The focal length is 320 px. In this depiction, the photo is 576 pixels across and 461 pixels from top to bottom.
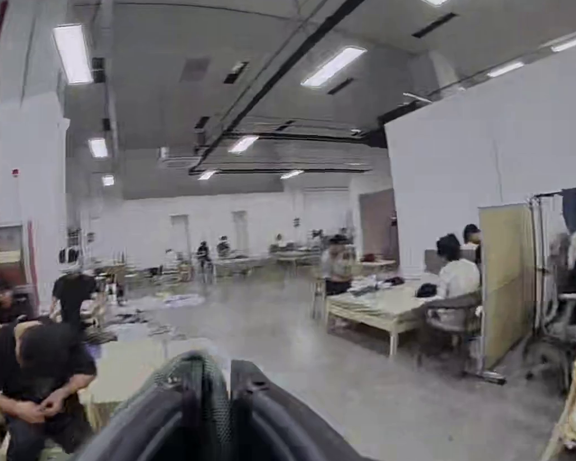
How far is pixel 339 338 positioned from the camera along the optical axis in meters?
3.84

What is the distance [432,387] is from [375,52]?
22.597ft

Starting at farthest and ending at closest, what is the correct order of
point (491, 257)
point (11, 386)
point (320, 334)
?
point (320, 334)
point (491, 257)
point (11, 386)

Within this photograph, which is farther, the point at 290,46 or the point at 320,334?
the point at 290,46

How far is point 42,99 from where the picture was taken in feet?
9.90

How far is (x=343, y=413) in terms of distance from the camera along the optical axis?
7.059 feet

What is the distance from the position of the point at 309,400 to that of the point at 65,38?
3994 mm

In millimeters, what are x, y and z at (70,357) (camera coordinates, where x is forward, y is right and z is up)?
(1166, -985, -611)

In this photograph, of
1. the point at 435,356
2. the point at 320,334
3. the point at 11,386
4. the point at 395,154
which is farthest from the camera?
the point at 395,154

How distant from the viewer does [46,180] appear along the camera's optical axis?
10.092ft

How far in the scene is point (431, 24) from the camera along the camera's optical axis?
5.57 metres

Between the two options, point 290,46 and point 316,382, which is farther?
point 290,46

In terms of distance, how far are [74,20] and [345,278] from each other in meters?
5.95

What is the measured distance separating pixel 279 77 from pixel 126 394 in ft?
14.94

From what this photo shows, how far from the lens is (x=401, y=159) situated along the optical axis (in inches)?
214.37

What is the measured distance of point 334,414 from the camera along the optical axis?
2.15 meters

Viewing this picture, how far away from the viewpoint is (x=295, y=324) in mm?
4557

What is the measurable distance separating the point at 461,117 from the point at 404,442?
4.30 m

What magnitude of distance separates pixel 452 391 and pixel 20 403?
2867mm

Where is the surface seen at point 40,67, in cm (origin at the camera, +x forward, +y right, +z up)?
(296.5, -316.6, 224.3)

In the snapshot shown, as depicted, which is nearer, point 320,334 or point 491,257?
point 491,257

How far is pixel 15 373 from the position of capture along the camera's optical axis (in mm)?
956

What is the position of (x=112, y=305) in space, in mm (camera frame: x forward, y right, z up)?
(3454, -2139, -952)
